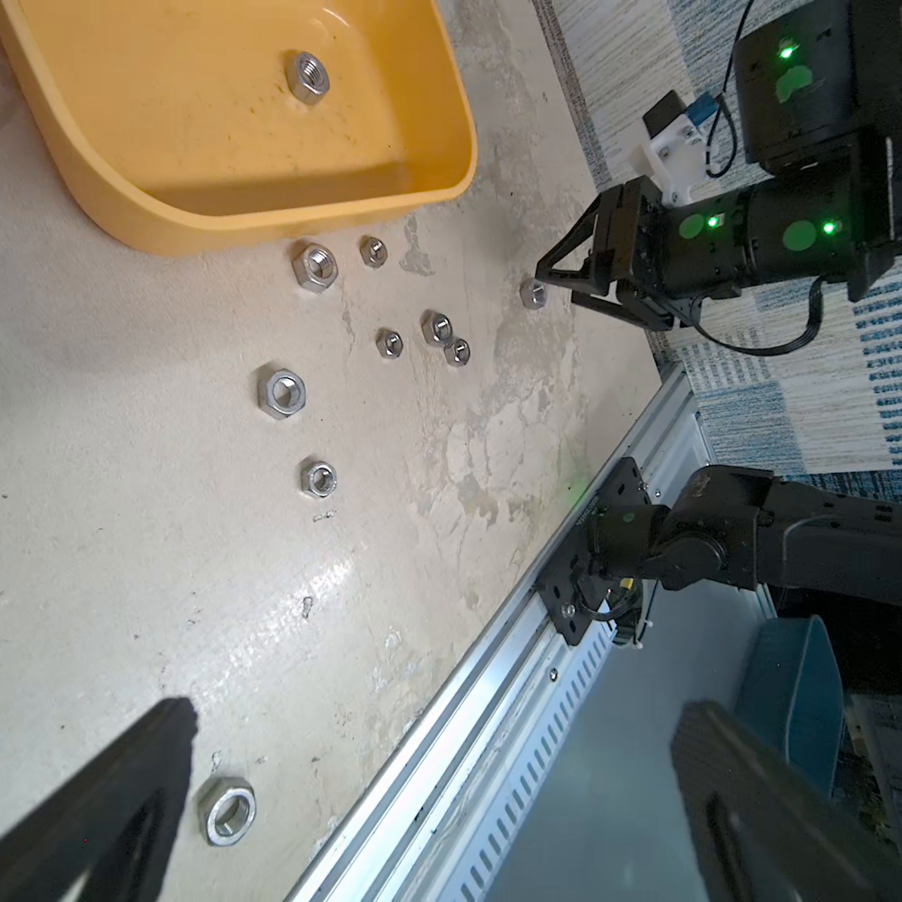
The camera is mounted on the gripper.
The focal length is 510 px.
Prompt: Picture this frame reflected across its vertical center line. On which side of the hex nut at column 228, row 800, right or left, does the larger nut at column 438, row 330 land?
Response: Left

Prompt: If you scanned the image starting at its left edge, which would you reach last, the hex nut at column 228, row 800 or the larger nut at column 438, row 330?
Response: The larger nut

